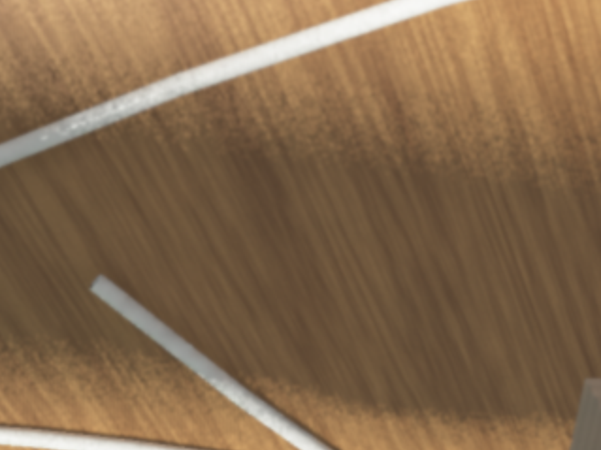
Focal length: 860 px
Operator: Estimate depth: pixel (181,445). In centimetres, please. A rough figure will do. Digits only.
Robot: 16
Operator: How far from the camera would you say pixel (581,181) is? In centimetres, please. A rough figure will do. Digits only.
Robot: 14
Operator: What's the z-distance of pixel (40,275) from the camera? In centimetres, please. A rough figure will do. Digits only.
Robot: 14
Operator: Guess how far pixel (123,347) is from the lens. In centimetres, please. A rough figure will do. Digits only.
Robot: 15
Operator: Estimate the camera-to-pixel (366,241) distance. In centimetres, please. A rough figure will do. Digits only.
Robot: 14
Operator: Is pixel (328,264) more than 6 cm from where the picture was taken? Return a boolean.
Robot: true
